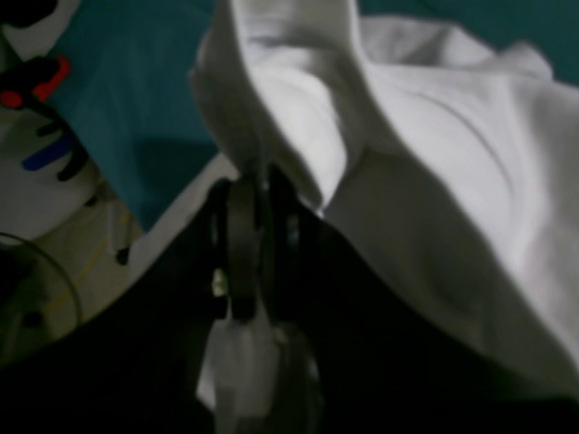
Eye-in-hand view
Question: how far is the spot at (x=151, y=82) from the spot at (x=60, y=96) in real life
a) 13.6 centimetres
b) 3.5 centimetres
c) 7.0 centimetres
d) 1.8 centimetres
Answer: a

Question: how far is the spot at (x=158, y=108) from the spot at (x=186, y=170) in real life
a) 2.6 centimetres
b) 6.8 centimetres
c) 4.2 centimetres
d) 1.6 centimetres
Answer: b

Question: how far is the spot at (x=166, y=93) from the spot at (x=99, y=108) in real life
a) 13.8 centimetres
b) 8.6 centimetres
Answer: b

